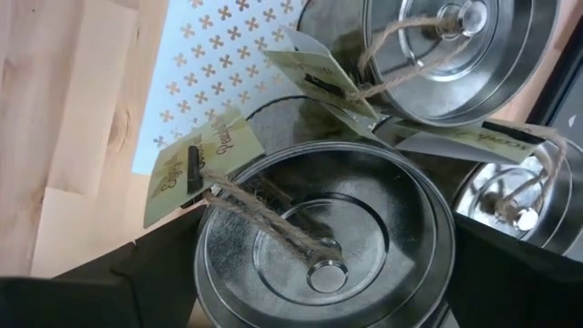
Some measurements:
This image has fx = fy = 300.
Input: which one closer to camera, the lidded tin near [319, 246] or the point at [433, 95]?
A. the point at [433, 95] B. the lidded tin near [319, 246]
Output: B.
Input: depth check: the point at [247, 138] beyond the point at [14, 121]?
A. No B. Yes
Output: A.
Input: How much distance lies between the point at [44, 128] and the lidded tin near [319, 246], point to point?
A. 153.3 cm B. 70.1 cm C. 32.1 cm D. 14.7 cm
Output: C.
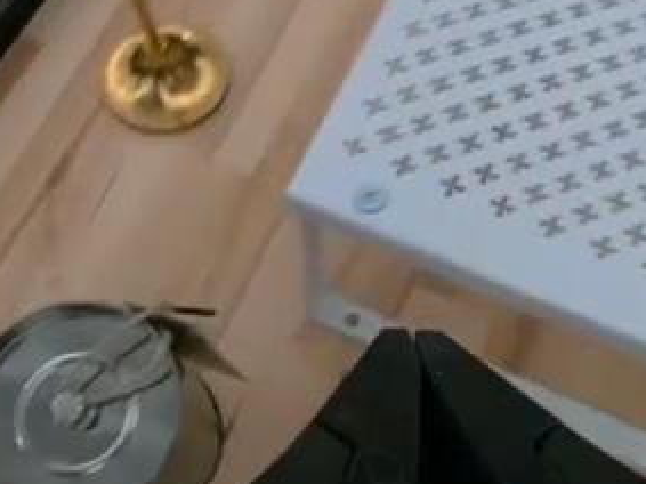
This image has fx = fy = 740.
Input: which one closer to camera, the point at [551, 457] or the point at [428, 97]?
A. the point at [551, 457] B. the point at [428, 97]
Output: A.
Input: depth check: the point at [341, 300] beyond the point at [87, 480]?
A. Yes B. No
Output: A.
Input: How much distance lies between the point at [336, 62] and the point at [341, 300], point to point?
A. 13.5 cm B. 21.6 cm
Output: A.
